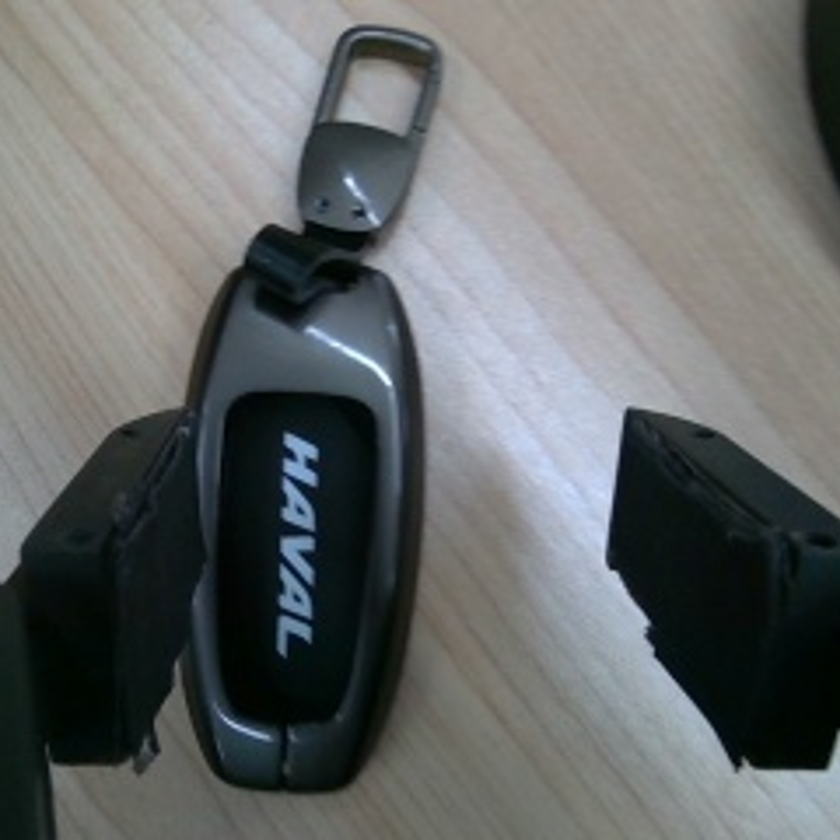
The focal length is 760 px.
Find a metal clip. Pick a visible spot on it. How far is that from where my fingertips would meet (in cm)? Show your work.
Where the fingertips would meet: pixel (401, 477), depth ≈ 11.2 cm
Metal clip: pixel (362, 159), depth ≈ 13.7 cm
Ahead = object depth - fingertip depth = 13.7 - 11.2 = 2.5 cm
Right of the fingertips ≈ -0.5 cm
Down from the fingertips ≈ -5.6 cm
Total distance = √(ahead² + right² + down²) = √(2.5² + (-0.5)² + (-5.6)²) = 6.2 cm
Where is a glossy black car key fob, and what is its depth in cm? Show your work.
Location: (302, 393)
Opposite edges: (292, 790), (319, 111)
Span in pixels = √((319 - 292)² + (790 - 111)²) = 680 px
Physical span ≈ 11.9 cm
Distance = focal length × physical span / span in pixels = 760 × 11.9 / 680 = 13.3 cm
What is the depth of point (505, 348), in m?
0.14
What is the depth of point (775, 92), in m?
0.15
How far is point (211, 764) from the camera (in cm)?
12.5
